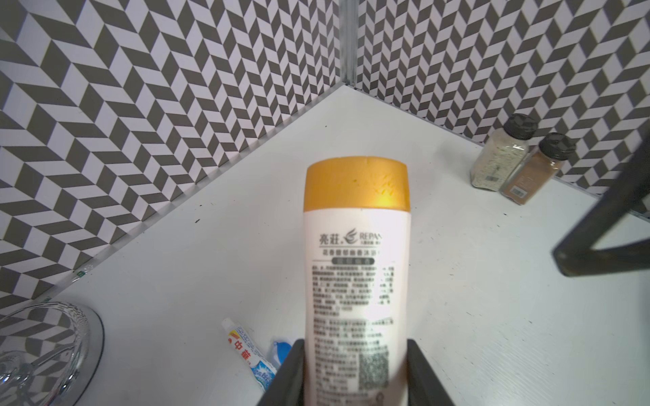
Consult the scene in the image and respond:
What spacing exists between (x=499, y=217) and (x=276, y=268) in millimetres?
360

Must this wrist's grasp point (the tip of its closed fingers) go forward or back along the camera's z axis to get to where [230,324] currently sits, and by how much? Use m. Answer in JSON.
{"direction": "forward", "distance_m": 0.188}

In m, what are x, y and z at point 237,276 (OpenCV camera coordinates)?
(-0.149, 0.077, 0.314)

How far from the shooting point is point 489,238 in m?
0.352

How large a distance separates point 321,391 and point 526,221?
1.393 feet

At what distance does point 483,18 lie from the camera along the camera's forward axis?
39.6 cm

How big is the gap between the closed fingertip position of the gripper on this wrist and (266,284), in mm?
241

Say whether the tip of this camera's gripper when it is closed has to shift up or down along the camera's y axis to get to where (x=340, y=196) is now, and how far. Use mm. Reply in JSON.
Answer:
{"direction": "up", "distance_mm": 58}

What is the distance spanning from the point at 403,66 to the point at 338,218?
573 mm

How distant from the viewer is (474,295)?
0.307 meters

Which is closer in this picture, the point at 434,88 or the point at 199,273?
the point at 199,273

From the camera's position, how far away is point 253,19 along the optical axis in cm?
36.7

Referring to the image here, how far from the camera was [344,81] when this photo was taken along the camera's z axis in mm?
601

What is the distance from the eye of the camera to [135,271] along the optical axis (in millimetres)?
318

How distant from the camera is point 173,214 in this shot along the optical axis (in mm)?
366

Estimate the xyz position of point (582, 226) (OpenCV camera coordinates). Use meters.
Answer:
(0.117, 0.004, 0.112)

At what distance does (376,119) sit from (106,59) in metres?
0.421

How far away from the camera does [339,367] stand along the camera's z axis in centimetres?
7.6

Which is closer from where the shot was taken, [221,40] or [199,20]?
[199,20]

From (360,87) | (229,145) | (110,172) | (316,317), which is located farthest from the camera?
(360,87)

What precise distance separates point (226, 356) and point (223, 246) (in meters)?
0.139

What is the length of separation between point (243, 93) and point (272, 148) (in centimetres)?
9.8

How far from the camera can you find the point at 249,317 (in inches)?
11.30

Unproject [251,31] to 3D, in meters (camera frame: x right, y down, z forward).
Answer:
(-0.154, -0.286, 0.372)

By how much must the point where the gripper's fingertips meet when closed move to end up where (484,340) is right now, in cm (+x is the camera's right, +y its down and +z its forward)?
(17.0, 9.0, 18.5)

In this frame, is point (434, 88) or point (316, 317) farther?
point (434, 88)

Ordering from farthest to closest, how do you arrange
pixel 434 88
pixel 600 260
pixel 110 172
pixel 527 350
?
pixel 434 88 → pixel 110 172 → pixel 527 350 → pixel 600 260
